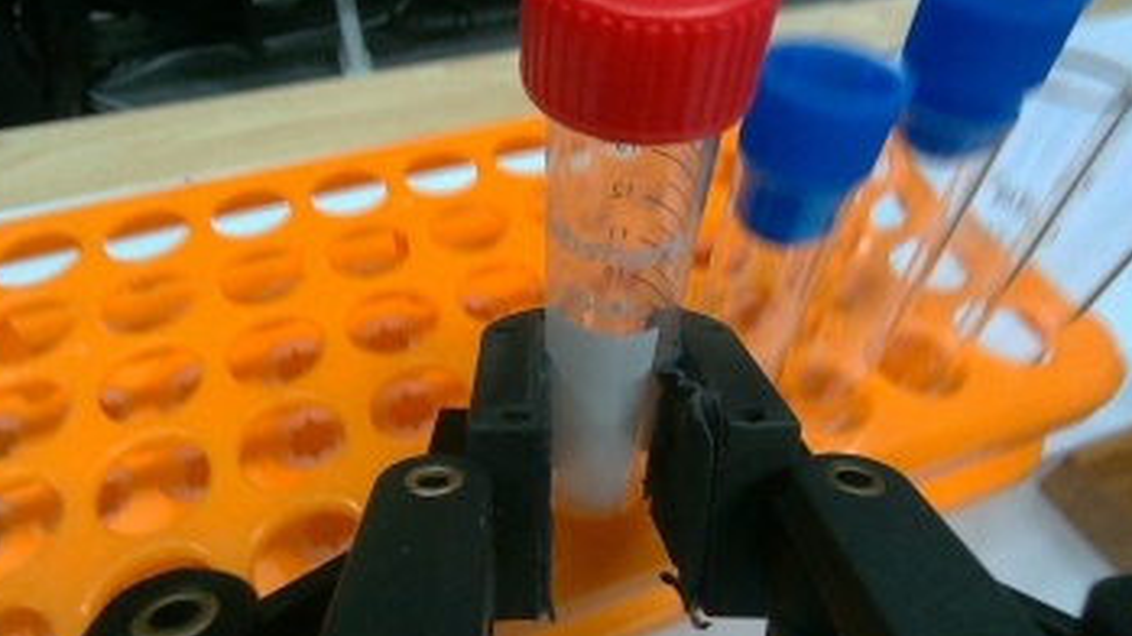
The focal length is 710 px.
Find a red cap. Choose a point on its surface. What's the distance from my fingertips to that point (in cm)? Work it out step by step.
Where the fingertips would meet: pixel (595, 395), depth ≈ 11.4 cm
Red cap: pixel (643, 27), depth ≈ 4.5 cm
Ahead = object depth − fingertip depth = 4.5 − 11.4 = -6.9 cm
Right of the fingertips ≈ -0.3 cm
Down from the fingertips ≈ -2.8 cm
Straight-line distance = √(ahead² + right² + down²) = √((-6.9)² + (-0.3)² + (-2.8)²) = 7.5 cm
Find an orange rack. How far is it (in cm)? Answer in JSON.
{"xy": [160, 365], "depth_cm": 13.3}
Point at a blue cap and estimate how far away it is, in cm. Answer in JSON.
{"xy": [818, 121], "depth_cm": 7.1}
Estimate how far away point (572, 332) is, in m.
0.074
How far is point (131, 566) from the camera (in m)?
0.105
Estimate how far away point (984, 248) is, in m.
0.120
